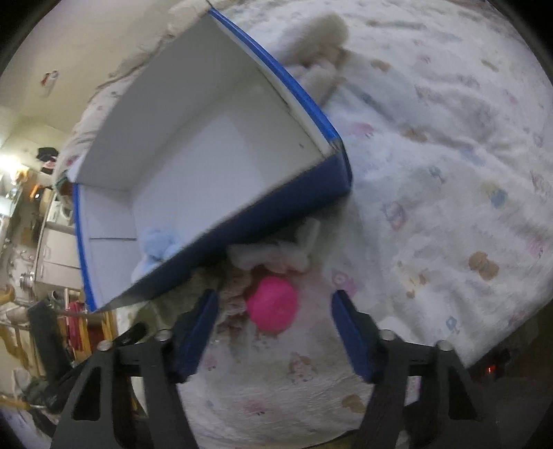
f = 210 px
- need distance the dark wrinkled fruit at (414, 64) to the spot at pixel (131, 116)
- Not in this picture.
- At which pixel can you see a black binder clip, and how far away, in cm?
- Not found.
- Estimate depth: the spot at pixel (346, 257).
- 17.0 centimeters.
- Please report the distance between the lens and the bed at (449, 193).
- 13.2 centimeters.
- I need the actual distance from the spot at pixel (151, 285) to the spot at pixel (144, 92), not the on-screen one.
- 23.6 centimeters.
